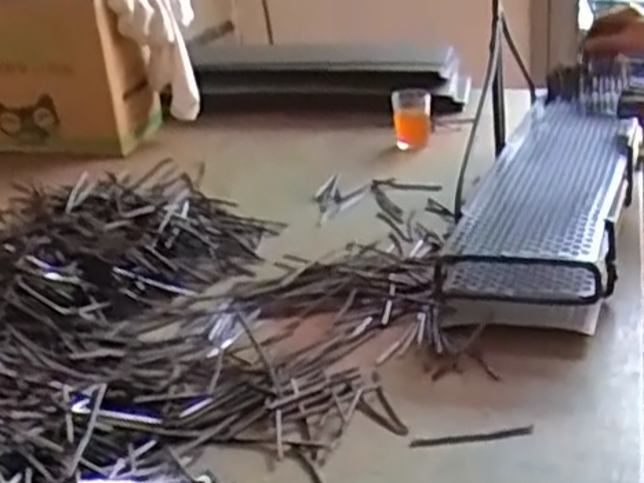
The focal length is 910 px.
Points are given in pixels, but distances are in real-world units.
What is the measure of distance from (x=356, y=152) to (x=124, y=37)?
38.5 cm

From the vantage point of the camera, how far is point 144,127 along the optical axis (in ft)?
4.964

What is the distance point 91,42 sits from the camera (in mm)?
1407

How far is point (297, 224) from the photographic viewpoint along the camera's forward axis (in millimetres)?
1115

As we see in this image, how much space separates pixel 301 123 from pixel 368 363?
769 millimetres

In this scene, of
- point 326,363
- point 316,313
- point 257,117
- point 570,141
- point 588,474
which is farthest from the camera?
point 257,117

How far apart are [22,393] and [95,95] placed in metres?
0.802

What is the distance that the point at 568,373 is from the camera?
775 millimetres

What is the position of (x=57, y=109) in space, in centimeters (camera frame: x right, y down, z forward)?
(-39.6, -19.9, 144.9)

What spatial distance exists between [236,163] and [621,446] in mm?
830

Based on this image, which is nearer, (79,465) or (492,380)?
(79,465)

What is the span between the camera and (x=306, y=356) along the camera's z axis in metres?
0.830

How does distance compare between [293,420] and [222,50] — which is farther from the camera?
[222,50]

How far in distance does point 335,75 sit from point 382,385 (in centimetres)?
85.7

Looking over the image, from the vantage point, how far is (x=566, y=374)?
77.5cm

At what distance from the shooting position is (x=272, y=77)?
1.566m

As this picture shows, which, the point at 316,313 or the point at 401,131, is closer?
the point at 316,313

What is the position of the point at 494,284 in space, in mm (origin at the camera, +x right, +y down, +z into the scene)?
(158, 40, 823)

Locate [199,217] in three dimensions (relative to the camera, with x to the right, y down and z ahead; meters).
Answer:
(-0.142, -0.028, 1.105)

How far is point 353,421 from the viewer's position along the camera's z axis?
73.2 cm

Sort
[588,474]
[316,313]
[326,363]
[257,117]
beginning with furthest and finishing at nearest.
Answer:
[257,117]
[316,313]
[326,363]
[588,474]

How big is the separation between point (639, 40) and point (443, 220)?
1.341 ft

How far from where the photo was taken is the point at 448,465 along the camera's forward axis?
0.663 m
